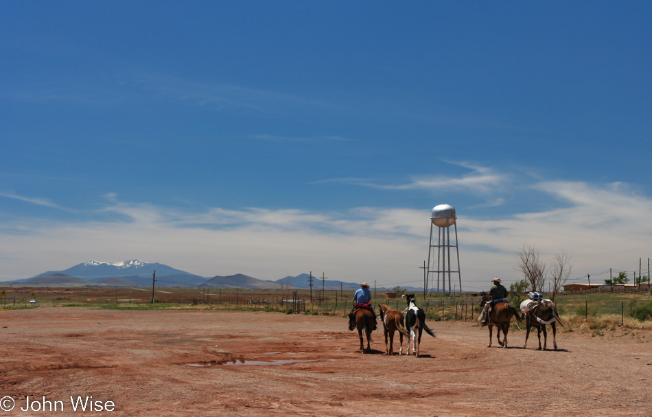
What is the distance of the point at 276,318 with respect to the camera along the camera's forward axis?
1734 inches

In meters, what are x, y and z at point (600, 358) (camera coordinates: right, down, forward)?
(8.51, 4.63, 16.41)

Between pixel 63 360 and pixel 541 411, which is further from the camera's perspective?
pixel 63 360

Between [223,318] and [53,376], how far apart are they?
31.3m

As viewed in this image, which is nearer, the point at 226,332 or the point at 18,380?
the point at 18,380

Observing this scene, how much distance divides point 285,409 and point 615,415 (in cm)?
549

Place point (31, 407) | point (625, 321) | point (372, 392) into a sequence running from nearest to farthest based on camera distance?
point (31, 407) < point (372, 392) < point (625, 321)

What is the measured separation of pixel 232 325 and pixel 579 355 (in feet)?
70.0

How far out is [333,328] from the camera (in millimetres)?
31516

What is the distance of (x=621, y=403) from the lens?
387 inches

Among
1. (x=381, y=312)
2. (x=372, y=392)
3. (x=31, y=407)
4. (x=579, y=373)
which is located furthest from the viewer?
(x=381, y=312)

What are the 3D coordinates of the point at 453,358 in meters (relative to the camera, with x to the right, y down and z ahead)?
(4.04, 4.75, 16.83)

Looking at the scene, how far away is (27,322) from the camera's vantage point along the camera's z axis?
117 ft

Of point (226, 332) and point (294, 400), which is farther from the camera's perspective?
point (226, 332)

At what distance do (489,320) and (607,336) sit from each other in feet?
25.8

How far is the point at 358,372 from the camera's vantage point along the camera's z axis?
13547mm

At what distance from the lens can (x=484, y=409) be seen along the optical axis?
9359 millimetres

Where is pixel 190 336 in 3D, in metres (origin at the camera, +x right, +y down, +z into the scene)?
(-6.28, 5.91, 24.55)

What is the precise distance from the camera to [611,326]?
25.9m

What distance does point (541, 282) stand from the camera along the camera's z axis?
46.3 m

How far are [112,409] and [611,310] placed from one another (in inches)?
1512

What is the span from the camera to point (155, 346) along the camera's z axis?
1950cm

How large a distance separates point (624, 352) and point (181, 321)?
28.9 m
